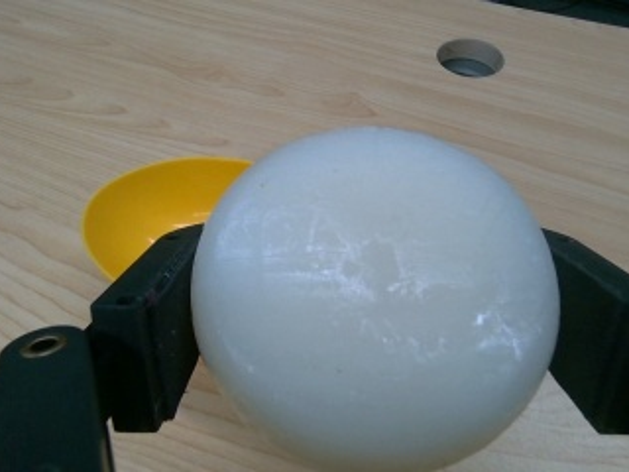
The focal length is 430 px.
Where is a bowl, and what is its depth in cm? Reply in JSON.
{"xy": [154, 209], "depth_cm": 19.8}
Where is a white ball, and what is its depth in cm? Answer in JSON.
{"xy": [376, 299], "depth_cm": 6.7}
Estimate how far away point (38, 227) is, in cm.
24.3
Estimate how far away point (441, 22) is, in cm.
34.8
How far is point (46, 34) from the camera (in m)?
0.354
